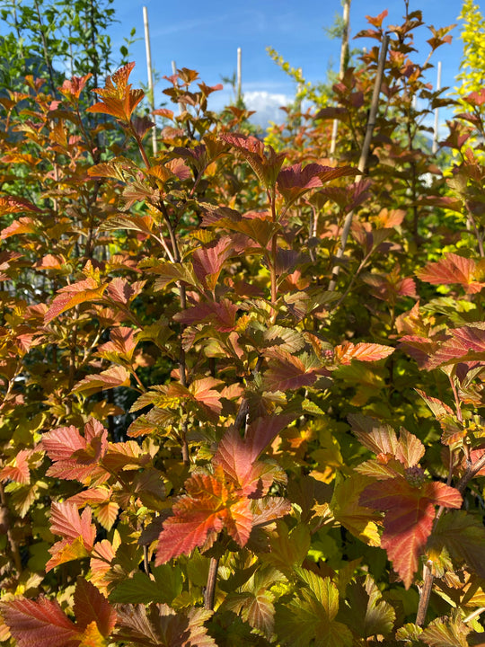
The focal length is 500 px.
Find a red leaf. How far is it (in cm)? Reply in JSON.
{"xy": [408, 518], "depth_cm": 35.2}
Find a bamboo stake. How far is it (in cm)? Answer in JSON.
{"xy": [363, 153], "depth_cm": 96.0}
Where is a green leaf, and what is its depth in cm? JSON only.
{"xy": [313, 615], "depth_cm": 40.3}
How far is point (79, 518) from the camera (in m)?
0.504
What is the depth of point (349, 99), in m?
1.015
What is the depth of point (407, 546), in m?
0.336
